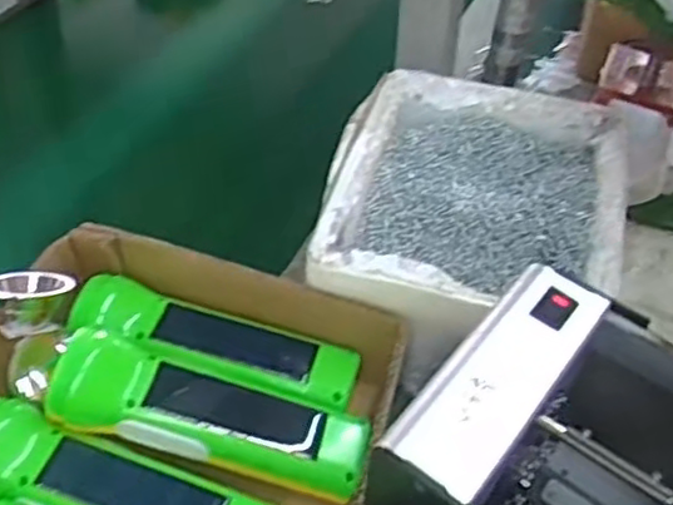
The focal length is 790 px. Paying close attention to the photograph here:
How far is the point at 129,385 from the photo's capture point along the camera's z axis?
0.408 metres

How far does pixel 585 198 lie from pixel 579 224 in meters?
0.021

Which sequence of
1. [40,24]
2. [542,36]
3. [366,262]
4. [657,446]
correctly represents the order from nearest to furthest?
[657,446] < [366,262] < [542,36] < [40,24]

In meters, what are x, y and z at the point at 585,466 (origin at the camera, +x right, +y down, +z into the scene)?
(0.100, 0.085, 0.325)

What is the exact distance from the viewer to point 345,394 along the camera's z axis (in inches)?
17.23

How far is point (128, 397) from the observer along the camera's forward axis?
40.5 cm

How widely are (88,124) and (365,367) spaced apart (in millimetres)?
590

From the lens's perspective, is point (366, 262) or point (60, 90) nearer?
point (366, 262)

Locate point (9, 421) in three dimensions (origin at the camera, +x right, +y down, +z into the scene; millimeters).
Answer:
(-167, 86, 416)

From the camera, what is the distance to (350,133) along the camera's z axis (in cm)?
49.4

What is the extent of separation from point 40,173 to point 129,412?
61.3 cm

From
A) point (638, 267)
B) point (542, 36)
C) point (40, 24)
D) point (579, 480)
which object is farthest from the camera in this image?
point (40, 24)

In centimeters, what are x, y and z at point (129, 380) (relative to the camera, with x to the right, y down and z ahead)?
(-10.5, 6.4, 40.9)

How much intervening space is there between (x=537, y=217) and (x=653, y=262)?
0.147 m

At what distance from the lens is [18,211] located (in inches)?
37.23

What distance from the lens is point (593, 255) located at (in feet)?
1.466

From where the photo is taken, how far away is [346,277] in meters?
0.430

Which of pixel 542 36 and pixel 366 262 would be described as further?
pixel 542 36

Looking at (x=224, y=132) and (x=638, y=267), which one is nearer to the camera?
(x=638, y=267)

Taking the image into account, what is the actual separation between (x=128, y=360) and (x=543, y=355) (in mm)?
210

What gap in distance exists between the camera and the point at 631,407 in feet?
1.281

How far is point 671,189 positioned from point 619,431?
0.766 feet

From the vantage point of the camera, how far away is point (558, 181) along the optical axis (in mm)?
486
